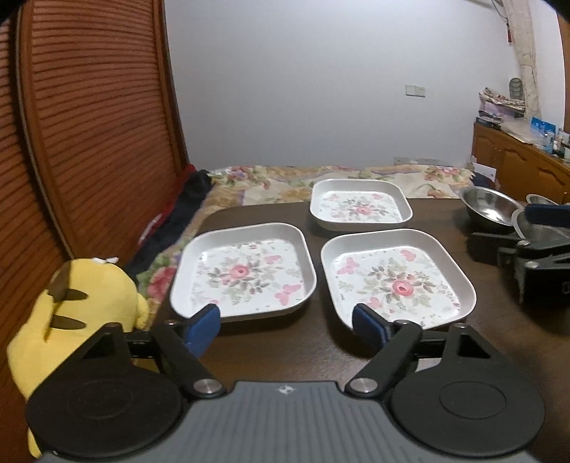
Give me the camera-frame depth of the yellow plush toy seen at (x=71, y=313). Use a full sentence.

The yellow plush toy seen at (x=71, y=313) appears at a camera distance of 371 millimeters.

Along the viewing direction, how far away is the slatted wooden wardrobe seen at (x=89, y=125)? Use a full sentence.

Seen from the camera, the slatted wooden wardrobe seen at (x=89, y=125) lies at a depth of 519 millimeters.

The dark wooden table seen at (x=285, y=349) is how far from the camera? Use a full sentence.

From the viewpoint of this photo, the dark wooden table seen at (x=285, y=349) is 218 millimeters away.

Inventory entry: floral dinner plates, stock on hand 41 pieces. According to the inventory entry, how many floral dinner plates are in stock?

41 pieces

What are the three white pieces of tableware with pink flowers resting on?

They are resting on a dark table.

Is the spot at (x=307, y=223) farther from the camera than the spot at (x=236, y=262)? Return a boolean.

true

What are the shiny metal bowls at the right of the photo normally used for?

Holding or serving food

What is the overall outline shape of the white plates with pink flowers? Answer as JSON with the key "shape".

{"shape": "rounded square"}

